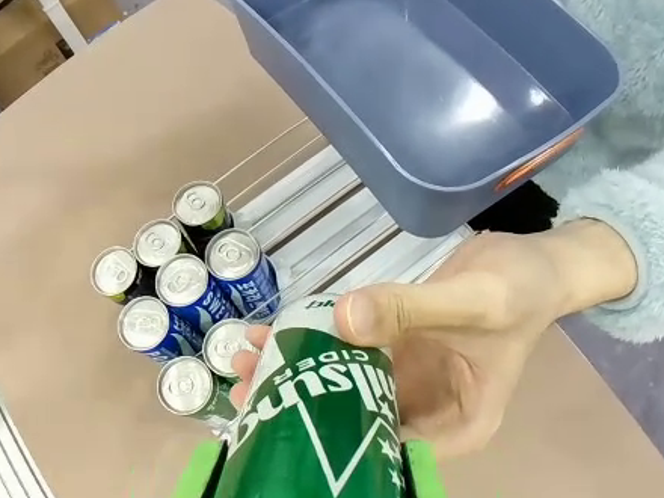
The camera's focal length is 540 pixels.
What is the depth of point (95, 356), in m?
0.638
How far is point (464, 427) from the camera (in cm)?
23.4
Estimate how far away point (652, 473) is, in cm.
51.6
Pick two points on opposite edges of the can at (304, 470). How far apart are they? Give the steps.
Actual span ≈ 4.1 cm
Opposite edges: (222, 470), (402, 470)
Apparent span = 402 - 222 = 180 px
